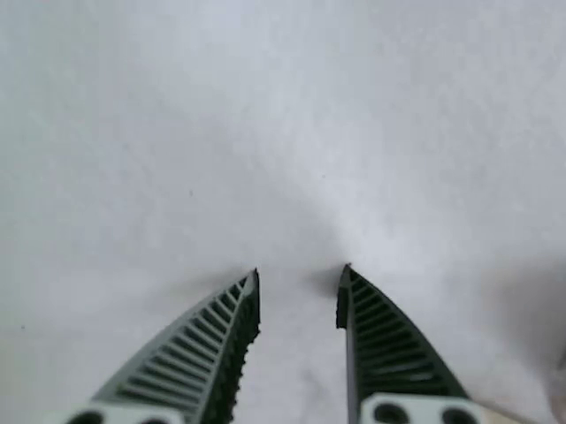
<question>I'd like the distance from the camera to the bare table located at (264, 105).</question>
<answer>11.8 cm</answer>
<question>What is the depth value of point (527, 29)?</question>
<answer>11.2 cm</answer>
<question>Please estimate how far the bare table located at (264, 105) lies from point (527, 29).</question>
<answer>7.7 cm</answer>
<question>What depth does the camera see point (66, 124) at?</question>
<answer>12.1 cm</answer>
<question>Going by depth from the camera, is point (553, 284) the nearer one relative to point (204, 326)?</question>
<answer>no</answer>
